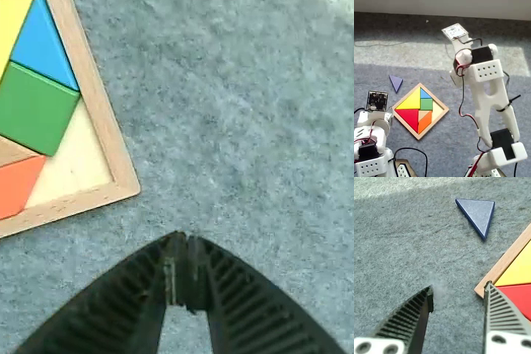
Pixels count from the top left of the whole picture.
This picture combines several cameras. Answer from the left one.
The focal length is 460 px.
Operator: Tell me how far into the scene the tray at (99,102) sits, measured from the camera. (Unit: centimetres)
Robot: Roughly 22.9 centimetres
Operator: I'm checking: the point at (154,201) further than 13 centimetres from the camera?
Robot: Yep
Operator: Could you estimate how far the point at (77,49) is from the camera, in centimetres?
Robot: Roughly 22.2 centimetres
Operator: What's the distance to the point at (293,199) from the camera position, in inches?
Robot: Roughly 9.5 inches
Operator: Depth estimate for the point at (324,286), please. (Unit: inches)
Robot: Roughly 9.9 inches
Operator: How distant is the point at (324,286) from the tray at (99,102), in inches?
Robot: Roughly 6.2 inches
